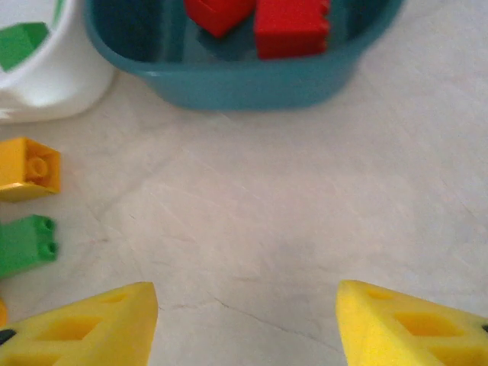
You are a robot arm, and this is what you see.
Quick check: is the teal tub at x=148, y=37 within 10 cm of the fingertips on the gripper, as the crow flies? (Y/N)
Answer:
N
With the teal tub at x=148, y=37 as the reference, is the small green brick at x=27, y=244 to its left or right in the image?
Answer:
left
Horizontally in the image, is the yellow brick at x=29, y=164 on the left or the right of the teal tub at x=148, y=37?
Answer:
left
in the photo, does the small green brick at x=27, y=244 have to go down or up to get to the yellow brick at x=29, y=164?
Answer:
up
